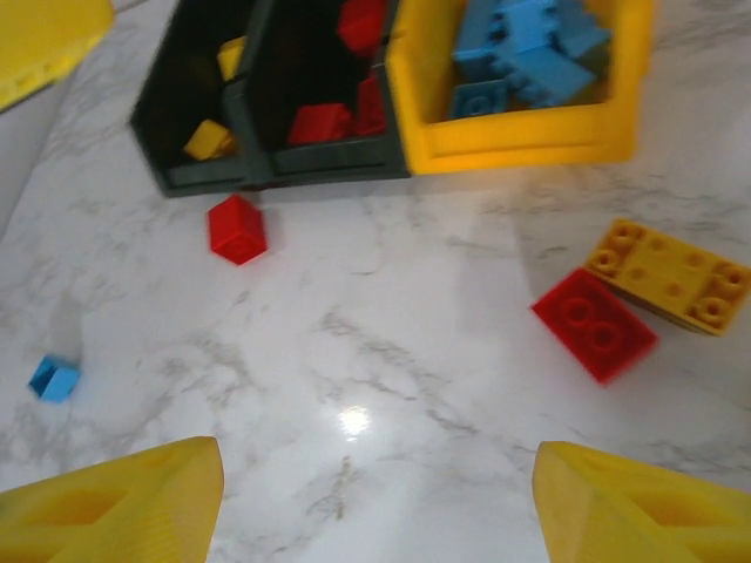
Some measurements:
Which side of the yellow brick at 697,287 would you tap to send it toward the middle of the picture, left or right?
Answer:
Right.
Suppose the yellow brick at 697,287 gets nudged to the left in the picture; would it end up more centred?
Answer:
Yes.
